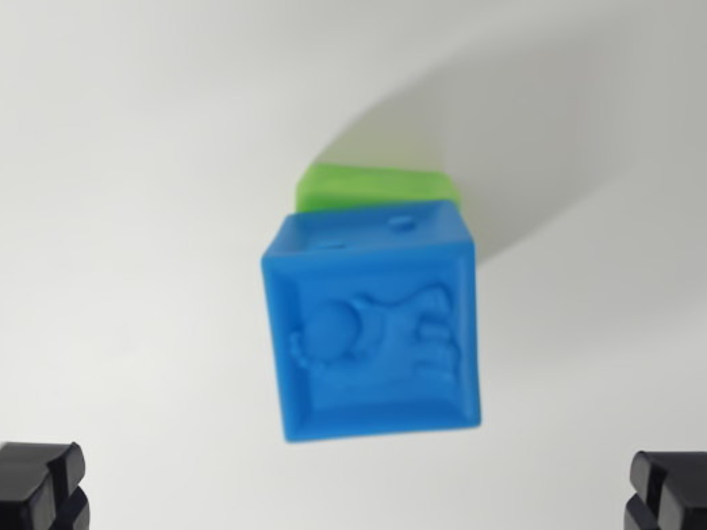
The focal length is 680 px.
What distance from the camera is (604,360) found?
288mm

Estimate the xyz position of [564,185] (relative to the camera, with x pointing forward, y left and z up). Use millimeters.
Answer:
(269, -83, 31)

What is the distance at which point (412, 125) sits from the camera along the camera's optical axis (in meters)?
0.265

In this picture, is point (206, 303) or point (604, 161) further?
point (206, 303)

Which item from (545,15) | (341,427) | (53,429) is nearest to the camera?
(341,427)

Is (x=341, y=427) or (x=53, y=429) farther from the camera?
(x=53, y=429)

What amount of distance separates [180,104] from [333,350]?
13.3 centimetres

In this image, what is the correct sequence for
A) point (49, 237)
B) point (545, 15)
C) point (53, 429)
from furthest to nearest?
point (53, 429) > point (49, 237) > point (545, 15)

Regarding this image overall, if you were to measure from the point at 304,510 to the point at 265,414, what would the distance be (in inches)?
2.03

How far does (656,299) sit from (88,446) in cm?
25.4

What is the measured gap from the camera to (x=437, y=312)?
178 mm

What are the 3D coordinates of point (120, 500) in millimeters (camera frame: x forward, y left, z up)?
(315, 106, -108)

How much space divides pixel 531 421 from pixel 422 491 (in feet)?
0.195

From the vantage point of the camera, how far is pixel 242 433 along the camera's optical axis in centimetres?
30.4

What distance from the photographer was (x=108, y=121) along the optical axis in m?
0.268

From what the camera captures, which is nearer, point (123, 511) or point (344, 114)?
point (344, 114)

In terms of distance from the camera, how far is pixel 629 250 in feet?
0.903

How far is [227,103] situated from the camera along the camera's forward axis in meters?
0.265

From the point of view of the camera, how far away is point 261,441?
0.304 metres

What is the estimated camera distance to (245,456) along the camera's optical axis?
307mm

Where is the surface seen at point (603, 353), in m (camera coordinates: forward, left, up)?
(0.288, -0.106, -0.038)

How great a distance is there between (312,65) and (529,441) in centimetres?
18.3

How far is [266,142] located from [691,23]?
16.3 centimetres
